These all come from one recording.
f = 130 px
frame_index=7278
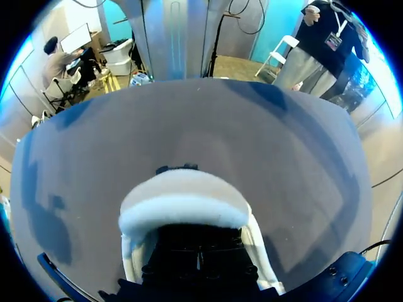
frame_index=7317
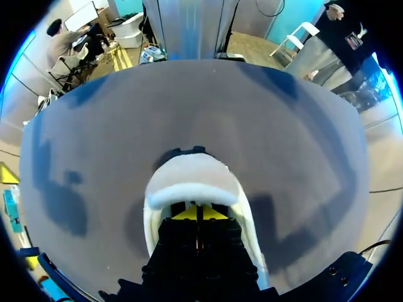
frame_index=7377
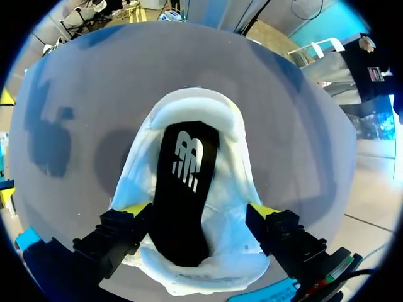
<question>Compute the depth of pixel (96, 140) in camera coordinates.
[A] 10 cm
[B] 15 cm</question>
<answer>[B] 15 cm</answer>
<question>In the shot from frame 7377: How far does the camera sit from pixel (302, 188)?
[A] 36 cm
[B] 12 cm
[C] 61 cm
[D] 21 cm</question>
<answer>[D] 21 cm</answer>
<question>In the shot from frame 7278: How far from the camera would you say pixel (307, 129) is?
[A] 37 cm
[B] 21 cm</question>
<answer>[B] 21 cm</answer>
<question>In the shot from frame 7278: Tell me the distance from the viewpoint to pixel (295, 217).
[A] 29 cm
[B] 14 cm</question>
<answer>[B] 14 cm</answer>
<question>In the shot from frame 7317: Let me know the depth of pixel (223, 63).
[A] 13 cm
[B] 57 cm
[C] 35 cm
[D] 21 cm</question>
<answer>[D] 21 cm</answer>
